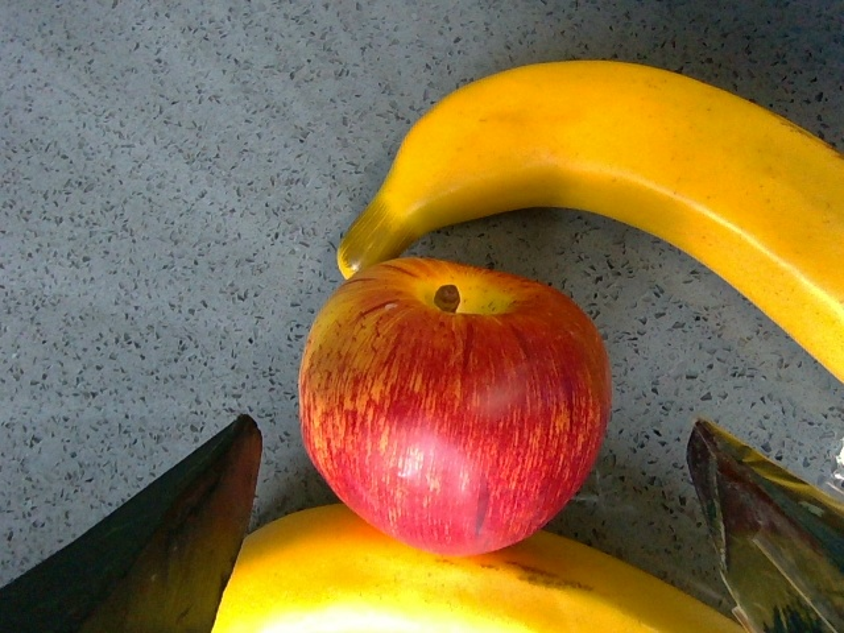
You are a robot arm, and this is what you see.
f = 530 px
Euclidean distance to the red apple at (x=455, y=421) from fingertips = 0.4 cm
